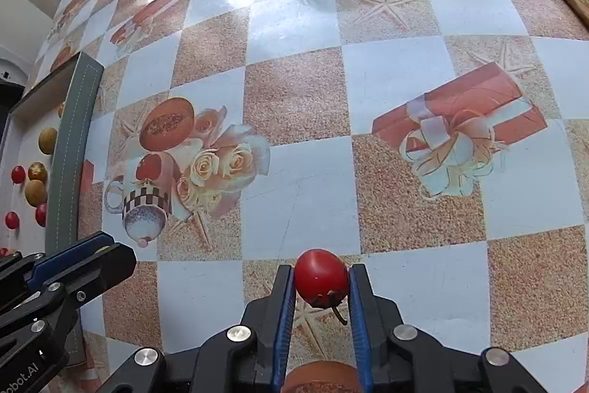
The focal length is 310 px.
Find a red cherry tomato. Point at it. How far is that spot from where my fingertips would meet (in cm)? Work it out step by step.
Where the fingertips would meet: at (322, 282), depth ≈ 12.9 cm
Red cherry tomato: at (321, 277), depth ≈ 11.1 cm
Ahead = object depth - fingertip depth = 11.1 - 12.9 = -1.8 cm
Right of the fingertips ≈ 0.0 cm
Down from the fingertips ≈ -0.7 cm
Straight-line distance = √(ahead² + right² + down²) = √((-1.8)² + 0.0² + (-0.7)²) = 1.9 cm
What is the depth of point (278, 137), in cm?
17.5
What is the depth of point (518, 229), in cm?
13.6
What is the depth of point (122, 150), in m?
0.206
